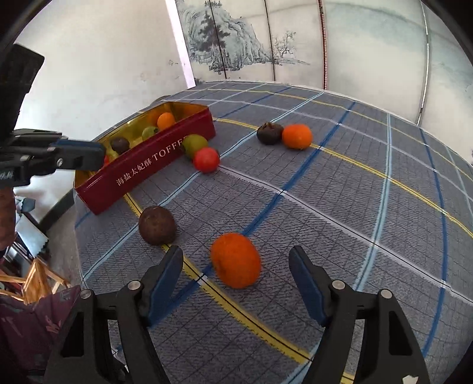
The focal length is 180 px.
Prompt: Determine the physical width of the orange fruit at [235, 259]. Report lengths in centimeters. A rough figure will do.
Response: 3 cm

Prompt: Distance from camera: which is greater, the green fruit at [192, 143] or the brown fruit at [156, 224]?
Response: the green fruit

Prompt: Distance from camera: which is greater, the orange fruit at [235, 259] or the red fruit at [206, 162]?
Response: the red fruit

